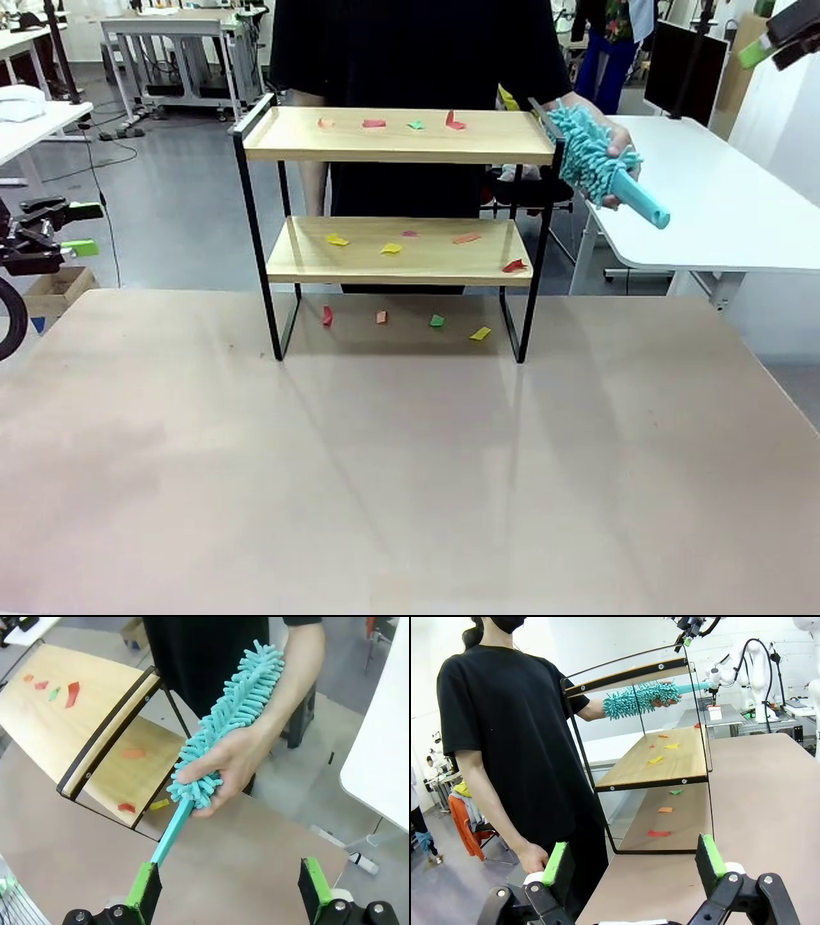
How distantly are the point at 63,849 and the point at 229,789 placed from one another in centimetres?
57.2

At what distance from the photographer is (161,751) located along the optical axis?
519mm

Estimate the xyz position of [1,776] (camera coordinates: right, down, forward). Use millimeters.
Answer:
(-801, 8, 823)

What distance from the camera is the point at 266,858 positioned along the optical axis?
1.802ft

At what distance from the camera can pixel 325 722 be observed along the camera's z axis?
5.260 feet

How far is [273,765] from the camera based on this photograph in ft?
5.113

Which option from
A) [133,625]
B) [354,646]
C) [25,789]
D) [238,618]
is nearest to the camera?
[238,618]

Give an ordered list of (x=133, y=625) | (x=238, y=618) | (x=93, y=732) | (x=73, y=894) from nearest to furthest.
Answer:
(x=93, y=732)
(x=238, y=618)
(x=73, y=894)
(x=133, y=625)

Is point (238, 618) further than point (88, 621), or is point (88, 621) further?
point (88, 621)

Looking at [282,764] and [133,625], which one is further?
[133,625]

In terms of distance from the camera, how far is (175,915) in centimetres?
53.5

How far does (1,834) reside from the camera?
28.42 inches

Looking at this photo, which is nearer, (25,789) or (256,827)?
(256,827)

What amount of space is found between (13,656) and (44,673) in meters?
3.740

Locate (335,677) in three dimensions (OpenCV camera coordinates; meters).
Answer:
(0.977, -0.716, 1.745)

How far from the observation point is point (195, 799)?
32.2 centimetres

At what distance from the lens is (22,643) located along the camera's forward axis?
4.128 ft

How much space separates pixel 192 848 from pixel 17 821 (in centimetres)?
61.7

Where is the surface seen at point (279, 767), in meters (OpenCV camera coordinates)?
(0.447, -0.025, 1.550)

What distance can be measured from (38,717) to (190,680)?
0.424m

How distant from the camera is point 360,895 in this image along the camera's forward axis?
3.792ft

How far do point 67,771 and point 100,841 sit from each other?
0.389 metres

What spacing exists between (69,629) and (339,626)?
10.224ft
